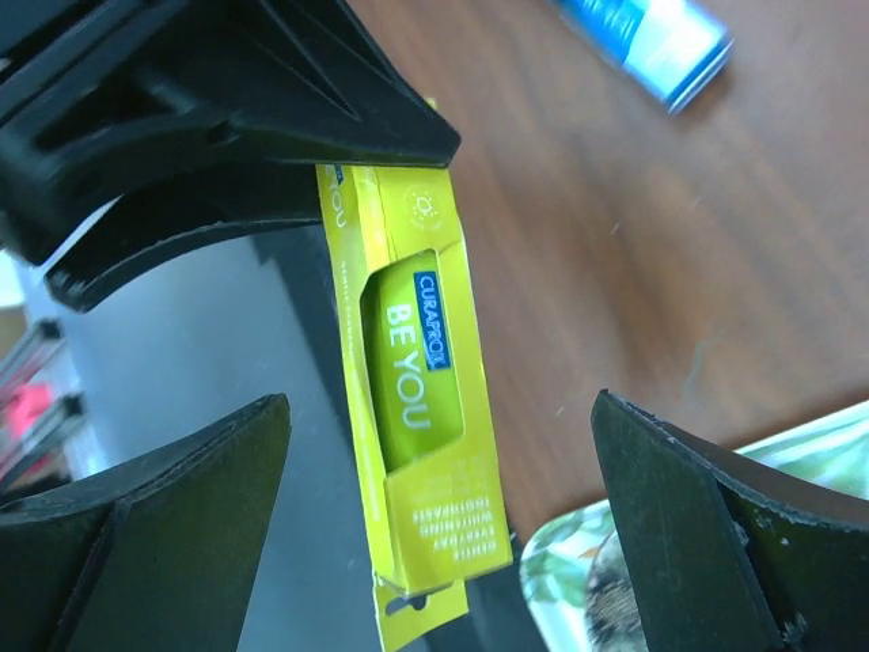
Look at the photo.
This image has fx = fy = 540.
what depth is the slim yellow toothpaste box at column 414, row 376 at
Give it in millimetres.
173 millimeters

how far is the slim yellow toothpaste box off the gripper centerline, left or right, in millimetres?
left 8 millimeters

